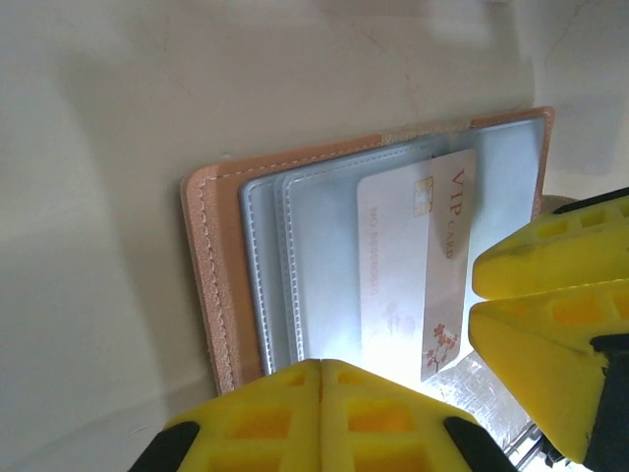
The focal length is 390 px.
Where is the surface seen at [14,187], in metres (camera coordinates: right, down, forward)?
(-0.053, -0.008, 0.067)

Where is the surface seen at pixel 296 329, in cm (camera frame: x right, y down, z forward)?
(-0.5, 2.5, 10.4)

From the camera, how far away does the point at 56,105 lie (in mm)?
68

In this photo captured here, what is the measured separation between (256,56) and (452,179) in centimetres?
7.6

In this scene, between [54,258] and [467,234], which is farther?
[467,234]

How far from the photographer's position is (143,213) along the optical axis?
8.1 centimetres

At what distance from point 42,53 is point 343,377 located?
0.082 m

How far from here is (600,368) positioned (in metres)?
0.082

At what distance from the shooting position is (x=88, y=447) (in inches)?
3.46

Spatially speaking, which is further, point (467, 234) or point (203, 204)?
point (467, 234)

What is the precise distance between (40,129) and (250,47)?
0.045 metres

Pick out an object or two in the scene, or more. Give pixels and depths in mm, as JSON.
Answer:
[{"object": "gold chip", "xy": [424, 196], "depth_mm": 121}]

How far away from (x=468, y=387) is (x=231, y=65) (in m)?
0.191

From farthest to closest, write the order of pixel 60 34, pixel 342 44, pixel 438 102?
pixel 438 102
pixel 342 44
pixel 60 34

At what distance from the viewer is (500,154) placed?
143 millimetres

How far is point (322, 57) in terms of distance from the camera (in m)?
0.097

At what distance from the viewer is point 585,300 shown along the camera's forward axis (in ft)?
0.318

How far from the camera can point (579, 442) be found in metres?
0.093
